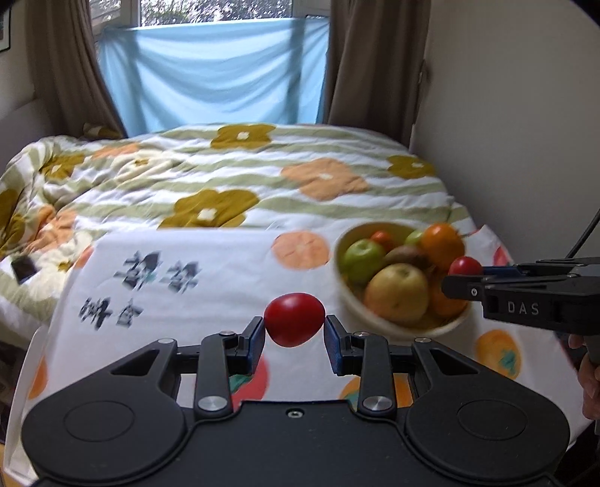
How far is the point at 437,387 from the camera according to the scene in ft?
0.211

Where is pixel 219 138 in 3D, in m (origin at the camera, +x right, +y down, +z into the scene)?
(-0.328, -0.524, 1.100)

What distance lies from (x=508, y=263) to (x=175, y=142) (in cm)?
124.5

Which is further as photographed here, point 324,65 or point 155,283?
point 324,65

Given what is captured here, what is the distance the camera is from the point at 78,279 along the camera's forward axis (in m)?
0.322

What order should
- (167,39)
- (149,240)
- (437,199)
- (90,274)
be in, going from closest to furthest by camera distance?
(90,274)
(149,240)
(437,199)
(167,39)

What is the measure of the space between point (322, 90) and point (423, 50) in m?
0.611

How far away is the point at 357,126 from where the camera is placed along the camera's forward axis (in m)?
1.408

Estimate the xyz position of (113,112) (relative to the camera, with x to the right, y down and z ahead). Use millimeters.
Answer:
(-1067, -867, 1213)

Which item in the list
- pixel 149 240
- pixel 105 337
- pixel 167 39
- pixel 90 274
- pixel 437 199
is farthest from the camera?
pixel 167 39

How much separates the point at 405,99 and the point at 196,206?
1.229 metres

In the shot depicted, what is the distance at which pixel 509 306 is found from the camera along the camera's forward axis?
0.113 meters

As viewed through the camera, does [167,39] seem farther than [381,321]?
Yes

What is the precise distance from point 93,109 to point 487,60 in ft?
6.535

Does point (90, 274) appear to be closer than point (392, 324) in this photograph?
No

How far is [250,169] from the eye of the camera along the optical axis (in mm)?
916

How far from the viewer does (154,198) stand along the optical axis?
802mm

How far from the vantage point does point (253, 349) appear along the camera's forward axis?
0.371 ft

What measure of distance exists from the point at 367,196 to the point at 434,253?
0.592m

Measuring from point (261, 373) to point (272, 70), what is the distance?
5.036ft

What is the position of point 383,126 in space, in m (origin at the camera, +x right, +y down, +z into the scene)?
(0.495, -0.748, 1.391)

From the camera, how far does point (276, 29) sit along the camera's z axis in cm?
110.2

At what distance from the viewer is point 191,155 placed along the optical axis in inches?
39.81
